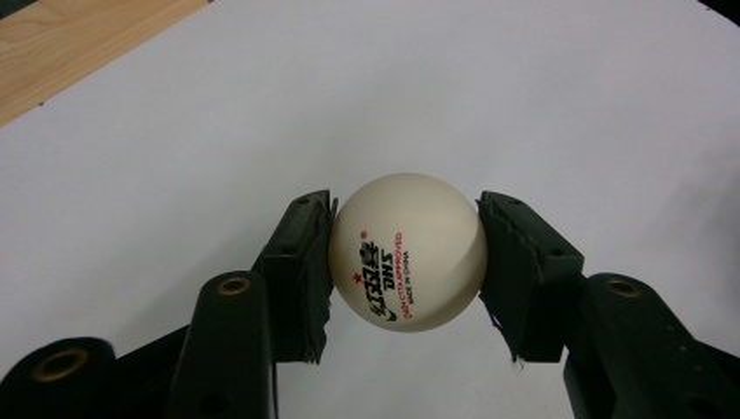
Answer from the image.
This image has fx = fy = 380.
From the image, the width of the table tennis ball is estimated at 0.037 m.
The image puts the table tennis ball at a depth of 0.081 m.
